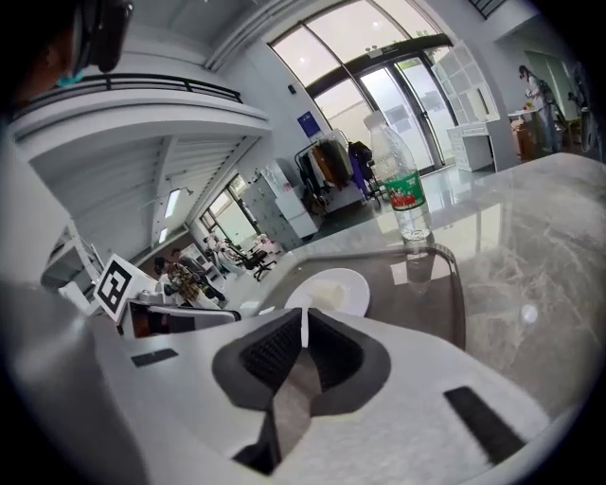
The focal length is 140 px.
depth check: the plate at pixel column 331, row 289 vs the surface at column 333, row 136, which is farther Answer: The surface at column 333, row 136.
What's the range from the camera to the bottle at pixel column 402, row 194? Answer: Around 0.7 ft.
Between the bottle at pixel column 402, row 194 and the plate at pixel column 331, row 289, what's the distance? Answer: Around 0.7 ft.
